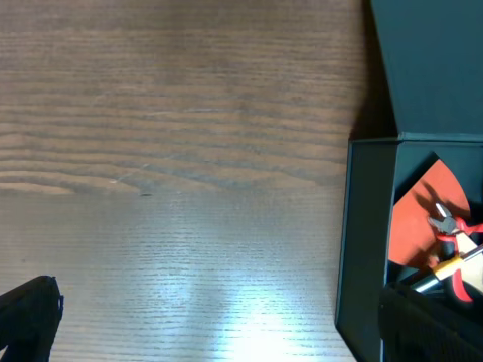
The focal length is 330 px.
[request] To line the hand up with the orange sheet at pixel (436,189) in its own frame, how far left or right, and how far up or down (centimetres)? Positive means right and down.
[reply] (19, 6)
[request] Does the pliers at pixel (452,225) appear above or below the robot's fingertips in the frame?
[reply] above
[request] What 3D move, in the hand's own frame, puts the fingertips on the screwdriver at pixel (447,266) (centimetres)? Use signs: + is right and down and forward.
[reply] (19, 11, 14)
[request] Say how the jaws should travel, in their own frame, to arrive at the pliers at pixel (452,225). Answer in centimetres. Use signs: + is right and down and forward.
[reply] (19, 8, 15)
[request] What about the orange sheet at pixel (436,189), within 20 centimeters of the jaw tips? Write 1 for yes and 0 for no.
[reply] 0
